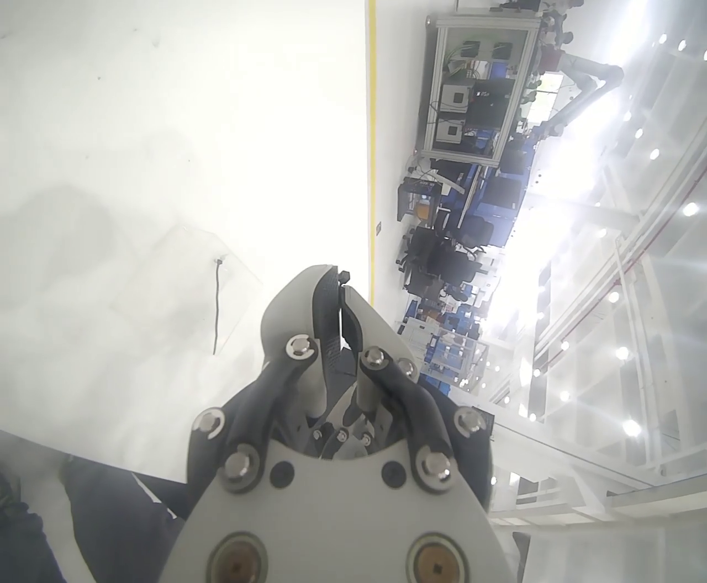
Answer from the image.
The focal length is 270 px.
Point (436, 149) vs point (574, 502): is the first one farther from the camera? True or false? False.
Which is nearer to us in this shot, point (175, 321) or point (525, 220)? Point (175, 321).
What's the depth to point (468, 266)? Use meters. Around 4.02 metres.
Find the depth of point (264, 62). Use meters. Around 0.26 metres.
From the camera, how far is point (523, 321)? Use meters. Around 7.13 metres.
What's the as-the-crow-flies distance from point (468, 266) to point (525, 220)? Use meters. Around 4.07 metres.
